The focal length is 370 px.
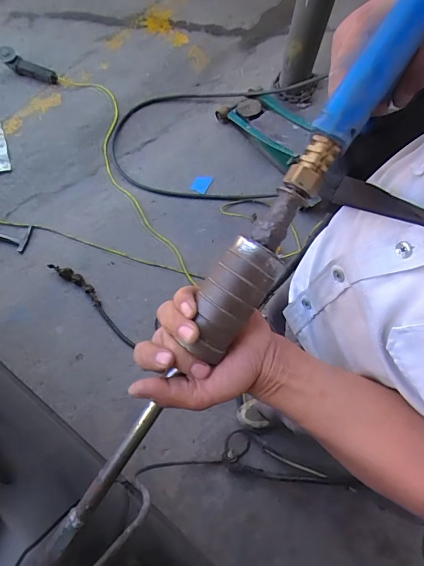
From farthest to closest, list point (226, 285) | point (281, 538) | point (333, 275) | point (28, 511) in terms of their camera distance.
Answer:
point (281, 538) > point (28, 511) > point (333, 275) > point (226, 285)

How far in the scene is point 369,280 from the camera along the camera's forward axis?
323 millimetres

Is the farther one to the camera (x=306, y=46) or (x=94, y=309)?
(x=306, y=46)

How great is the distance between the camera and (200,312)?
0.29 m

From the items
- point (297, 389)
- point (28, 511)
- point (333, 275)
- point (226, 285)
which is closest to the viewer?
point (226, 285)

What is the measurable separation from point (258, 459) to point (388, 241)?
41.95 inches

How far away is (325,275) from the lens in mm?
387

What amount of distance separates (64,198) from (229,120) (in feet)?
2.57

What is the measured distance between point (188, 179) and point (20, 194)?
0.70m

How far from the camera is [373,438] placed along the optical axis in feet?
1.06

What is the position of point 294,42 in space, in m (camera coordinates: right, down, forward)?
(0.326, -0.955, 1.489)

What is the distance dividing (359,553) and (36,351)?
1.25m

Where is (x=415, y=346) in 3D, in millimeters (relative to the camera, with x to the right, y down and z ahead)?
(154, 48, 290)

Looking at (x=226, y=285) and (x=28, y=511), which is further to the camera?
(x=28, y=511)

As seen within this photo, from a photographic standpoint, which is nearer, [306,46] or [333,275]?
[333,275]

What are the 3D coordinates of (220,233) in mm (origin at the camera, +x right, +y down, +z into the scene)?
(30, -197, 1467)

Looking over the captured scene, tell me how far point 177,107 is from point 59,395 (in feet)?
4.44

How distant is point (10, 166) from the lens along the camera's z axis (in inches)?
60.78

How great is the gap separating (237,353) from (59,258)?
1.28 metres

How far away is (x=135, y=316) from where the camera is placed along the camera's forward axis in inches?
53.81

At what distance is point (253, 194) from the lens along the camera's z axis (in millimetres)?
1518

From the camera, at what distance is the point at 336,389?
1.099ft

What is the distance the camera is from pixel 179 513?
1.20 metres
